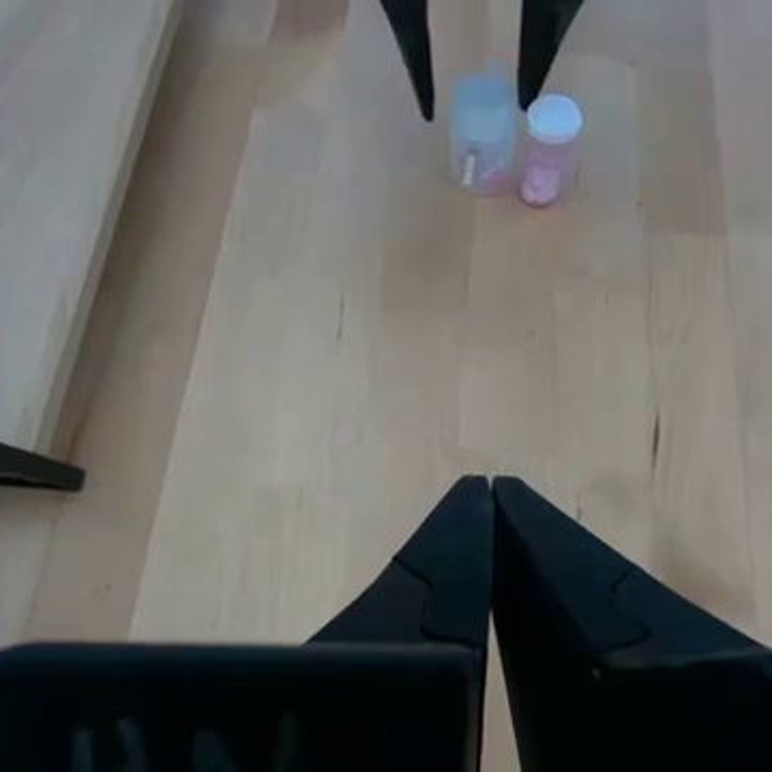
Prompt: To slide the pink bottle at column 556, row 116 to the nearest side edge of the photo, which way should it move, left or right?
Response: right

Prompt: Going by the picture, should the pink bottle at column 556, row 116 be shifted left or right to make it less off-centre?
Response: left

